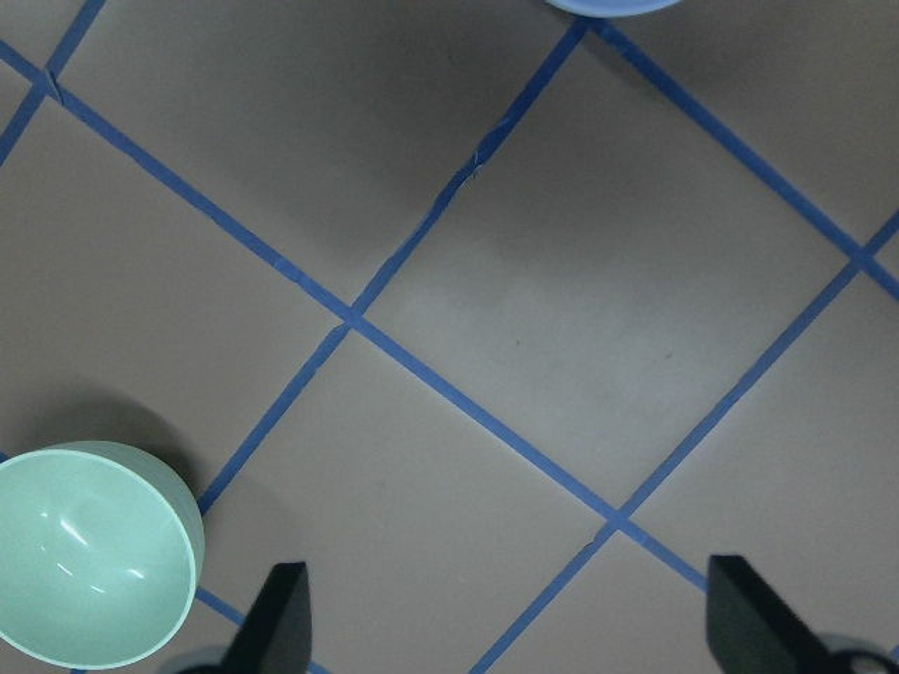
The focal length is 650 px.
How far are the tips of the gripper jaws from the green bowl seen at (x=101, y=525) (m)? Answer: About 0.397 m.
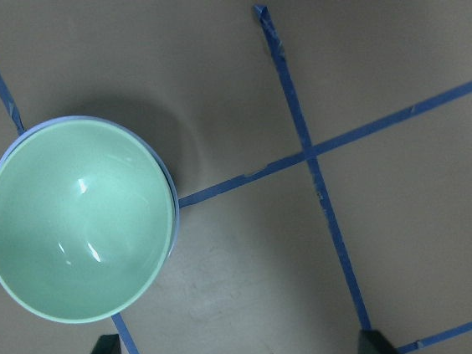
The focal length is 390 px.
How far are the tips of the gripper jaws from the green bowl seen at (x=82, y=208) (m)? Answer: About 0.251 m.
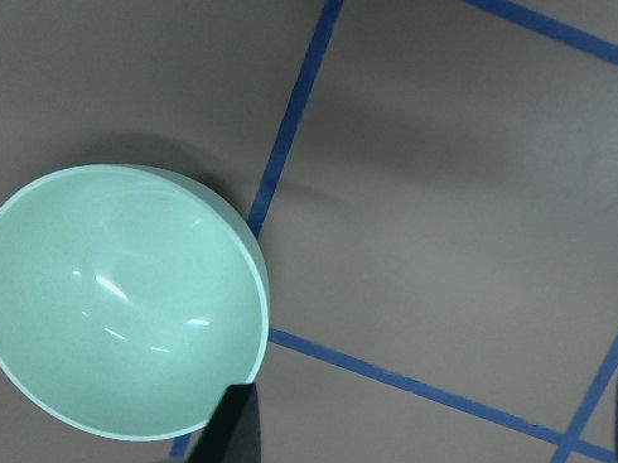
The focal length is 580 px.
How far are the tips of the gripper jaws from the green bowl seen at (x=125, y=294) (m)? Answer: About 0.254 m.
